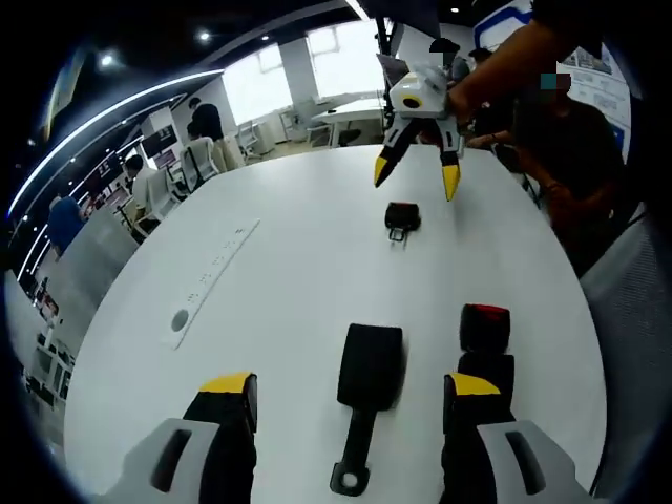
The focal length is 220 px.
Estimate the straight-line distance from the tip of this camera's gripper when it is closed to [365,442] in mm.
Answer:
89

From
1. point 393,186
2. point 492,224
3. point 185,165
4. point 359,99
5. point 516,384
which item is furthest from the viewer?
point 359,99

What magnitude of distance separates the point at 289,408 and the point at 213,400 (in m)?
0.131

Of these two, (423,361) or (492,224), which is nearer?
(423,361)

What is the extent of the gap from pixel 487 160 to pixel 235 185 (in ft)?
2.546

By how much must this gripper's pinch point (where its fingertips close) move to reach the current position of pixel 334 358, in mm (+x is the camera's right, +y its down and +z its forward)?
(-15, 29, 89)

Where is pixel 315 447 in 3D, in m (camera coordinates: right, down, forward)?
(-0.027, 0.155, 0.145)

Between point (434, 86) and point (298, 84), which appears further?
point (298, 84)

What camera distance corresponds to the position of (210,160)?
234.5cm

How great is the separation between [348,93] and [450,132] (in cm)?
424.6

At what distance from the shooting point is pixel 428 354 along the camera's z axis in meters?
0.190

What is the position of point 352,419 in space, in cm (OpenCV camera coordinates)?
(0.5, 12.6, 15.6)

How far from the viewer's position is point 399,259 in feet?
0.917

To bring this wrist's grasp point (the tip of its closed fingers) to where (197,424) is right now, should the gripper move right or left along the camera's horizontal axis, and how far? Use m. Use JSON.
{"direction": "left", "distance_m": 0.056}

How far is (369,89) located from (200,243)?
4.354 m

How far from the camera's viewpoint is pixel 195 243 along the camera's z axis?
0.426m

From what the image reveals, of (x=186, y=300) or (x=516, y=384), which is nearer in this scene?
(x=516, y=384)

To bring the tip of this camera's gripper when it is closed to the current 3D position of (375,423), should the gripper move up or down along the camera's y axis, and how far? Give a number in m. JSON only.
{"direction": "down", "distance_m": 0.073}

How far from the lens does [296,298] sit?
0.265 meters

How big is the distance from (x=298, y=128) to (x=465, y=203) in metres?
4.595

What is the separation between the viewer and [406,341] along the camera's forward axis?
0.204 metres

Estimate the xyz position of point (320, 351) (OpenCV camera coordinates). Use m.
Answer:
(-0.026, 0.083, 0.212)

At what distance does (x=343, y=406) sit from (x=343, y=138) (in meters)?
2.459

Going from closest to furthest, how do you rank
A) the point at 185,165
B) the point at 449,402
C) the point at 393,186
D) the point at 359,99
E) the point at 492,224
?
1. the point at 449,402
2. the point at 492,224
3. the point at 393,186
4. the point at 185,165
5. the point at 359,99

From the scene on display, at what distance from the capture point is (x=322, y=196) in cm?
43.5

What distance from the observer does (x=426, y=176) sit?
430 mm

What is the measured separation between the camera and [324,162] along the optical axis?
0.594 metres
